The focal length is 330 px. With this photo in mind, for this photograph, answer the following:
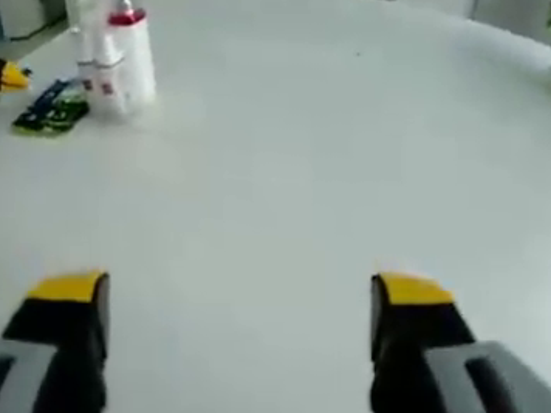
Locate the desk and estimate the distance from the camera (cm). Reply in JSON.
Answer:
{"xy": [338, 174], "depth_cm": 32.2}

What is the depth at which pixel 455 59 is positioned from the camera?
1.900 feet

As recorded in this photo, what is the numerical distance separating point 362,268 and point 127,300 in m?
0.181

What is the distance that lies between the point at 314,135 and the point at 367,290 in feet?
0.636

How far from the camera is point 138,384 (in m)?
0.177

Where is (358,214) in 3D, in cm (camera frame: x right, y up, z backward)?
(7.5, -0.9, -29.0)

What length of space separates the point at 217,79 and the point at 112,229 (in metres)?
0.284

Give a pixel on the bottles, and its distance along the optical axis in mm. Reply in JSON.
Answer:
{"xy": [113, 58], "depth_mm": 294}

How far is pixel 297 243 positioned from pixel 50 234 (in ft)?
0.715

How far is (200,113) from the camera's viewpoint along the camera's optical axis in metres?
0.377

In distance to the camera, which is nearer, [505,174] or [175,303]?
[175,303]

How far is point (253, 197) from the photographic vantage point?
0.295 metres

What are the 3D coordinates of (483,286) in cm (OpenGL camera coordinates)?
(18.4, -8.2, -23.9)

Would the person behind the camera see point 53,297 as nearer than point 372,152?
Yes

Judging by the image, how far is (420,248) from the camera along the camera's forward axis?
0.267 meters

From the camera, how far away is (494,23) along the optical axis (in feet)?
7.350

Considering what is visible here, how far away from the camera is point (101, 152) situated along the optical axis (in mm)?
315

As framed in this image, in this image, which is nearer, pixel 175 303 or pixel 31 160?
pixel 175 303

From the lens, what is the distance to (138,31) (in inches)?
11.76
